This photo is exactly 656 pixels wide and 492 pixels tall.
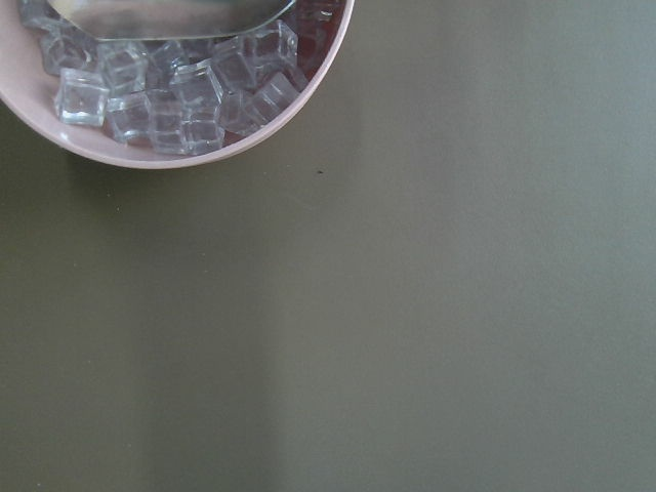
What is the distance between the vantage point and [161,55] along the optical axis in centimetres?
26.8

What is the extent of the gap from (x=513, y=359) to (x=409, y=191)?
13.8 cm

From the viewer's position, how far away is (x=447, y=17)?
1.077 feet

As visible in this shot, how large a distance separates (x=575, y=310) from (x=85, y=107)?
339 millimetres

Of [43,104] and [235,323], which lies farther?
[235,323]

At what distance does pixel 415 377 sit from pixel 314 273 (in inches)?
4.03

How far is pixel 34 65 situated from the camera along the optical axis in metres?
0.271

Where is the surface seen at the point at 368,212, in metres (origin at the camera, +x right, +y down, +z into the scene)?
(0.027, -0.022, 0.331)

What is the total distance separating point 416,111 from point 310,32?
94 millimetres

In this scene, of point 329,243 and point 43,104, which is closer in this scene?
point 43,104

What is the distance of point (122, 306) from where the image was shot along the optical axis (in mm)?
335

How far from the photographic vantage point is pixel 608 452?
0.332 m

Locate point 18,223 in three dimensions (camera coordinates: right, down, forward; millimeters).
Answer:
(-220, -15, 334)

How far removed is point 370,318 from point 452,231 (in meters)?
0.084

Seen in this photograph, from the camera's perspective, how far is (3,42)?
0.253m

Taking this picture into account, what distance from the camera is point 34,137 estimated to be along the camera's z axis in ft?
1.094

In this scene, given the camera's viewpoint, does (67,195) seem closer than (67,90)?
No

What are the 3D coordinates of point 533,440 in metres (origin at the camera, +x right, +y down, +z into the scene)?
(0.143, 0.138, 0.332)

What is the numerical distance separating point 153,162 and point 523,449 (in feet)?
1.004

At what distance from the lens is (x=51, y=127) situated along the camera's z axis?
24.5 centimetres

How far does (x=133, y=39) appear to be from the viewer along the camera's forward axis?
26.0cm
